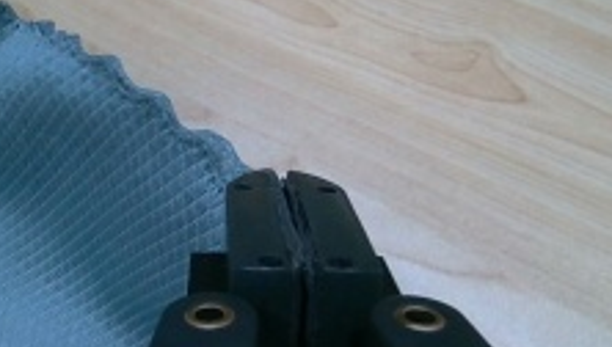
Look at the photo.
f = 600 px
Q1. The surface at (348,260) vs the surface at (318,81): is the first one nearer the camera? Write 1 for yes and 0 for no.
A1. 1

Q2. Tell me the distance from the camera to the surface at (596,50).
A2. 8.5 inches

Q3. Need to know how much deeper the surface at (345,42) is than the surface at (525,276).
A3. 1.8 inches

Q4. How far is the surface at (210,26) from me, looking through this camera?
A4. 8.5 inches

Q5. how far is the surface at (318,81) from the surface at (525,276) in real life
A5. 3.4 inches

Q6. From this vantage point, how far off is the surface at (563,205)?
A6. 7.1 inches

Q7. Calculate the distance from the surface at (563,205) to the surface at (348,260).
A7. 4.8 inches

